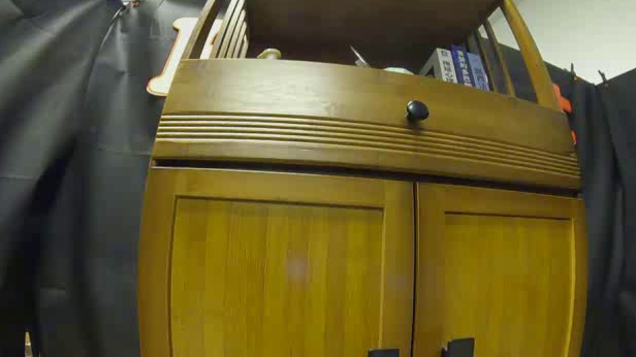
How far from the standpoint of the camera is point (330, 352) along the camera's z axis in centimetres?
24.8

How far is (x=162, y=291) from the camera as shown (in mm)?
243

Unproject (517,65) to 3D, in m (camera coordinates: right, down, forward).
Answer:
(0.618, -0.436, 0.859)

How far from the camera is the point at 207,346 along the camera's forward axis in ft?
0.78

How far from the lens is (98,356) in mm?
467

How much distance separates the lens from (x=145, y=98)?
0.66 metres

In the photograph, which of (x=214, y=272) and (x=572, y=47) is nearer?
(x=214, y=272)

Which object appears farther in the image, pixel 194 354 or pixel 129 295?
pixel 129 295

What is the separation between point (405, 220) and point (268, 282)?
0.14m

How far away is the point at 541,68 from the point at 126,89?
82.5 centimetres

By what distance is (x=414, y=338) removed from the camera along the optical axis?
255 millimetres

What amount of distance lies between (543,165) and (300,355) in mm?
363

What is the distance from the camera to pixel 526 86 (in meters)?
0.89

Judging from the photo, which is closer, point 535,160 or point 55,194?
point 535,160

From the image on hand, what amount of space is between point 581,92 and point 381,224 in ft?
3.94

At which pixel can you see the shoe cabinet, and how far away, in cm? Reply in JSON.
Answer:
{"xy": [362, 259], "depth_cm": 27.8}

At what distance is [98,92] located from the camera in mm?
617

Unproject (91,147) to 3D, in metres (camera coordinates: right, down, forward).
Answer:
(-0.485, -0.095, 0.587)
